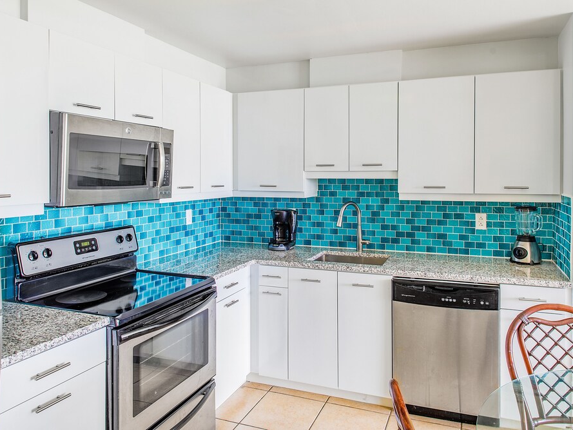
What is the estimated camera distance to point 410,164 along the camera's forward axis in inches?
119

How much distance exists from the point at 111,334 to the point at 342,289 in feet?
4.93

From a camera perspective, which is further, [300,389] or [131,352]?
[300,389]

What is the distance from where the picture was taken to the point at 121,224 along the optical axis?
112 inches

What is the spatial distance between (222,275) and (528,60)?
2.43 metres

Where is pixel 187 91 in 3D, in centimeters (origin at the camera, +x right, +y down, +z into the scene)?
(-64, -80, 292)

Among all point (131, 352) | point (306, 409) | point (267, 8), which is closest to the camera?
point (131, 352)

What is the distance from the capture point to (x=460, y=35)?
9.39 feet

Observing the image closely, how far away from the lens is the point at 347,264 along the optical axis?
292cm

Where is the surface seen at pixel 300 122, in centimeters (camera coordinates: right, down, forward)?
(10, -68, 331)

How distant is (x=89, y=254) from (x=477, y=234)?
2543 mm

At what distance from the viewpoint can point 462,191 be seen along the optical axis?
9.54 ft

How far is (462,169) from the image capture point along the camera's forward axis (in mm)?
2896

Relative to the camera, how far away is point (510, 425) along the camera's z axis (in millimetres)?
1470

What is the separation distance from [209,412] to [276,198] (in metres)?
1.79

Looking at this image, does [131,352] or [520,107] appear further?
[520,107]

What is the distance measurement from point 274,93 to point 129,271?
1651 millimetres

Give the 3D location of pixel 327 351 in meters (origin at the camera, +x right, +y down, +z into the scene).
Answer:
(0.28, 0.91, 2.99)

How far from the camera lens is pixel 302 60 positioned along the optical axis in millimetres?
3475

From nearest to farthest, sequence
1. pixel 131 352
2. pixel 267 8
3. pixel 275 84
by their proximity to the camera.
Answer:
pixel 131 352 → pixel 267 8 → pixel 275 84

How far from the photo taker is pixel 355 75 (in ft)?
10.8

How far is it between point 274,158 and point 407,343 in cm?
162

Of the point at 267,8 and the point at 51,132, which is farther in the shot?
the point at 267,8
